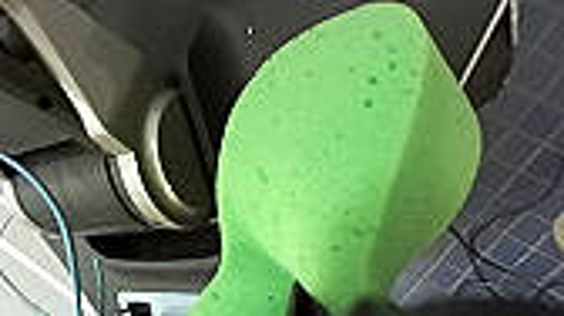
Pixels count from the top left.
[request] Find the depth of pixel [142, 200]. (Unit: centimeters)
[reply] Pixel [142, 200] appears at a camera distance of 22.5 cm.
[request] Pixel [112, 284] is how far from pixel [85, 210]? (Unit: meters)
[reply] A string stretched from pixel [85, 210] to pixel [112, 284] would measure 0.217 m.
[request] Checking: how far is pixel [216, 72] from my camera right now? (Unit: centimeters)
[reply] In this image, the depth of pixel [216, 72] is roughly 25.8 cm.
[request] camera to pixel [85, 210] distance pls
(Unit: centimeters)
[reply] The range from the camera to pixel [85, 210] is 24.2 cm.
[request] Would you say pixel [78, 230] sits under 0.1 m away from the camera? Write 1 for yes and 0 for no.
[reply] 0
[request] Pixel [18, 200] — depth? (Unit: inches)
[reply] The camera sees pixel [18, 200] at a depth of 10.5 in.
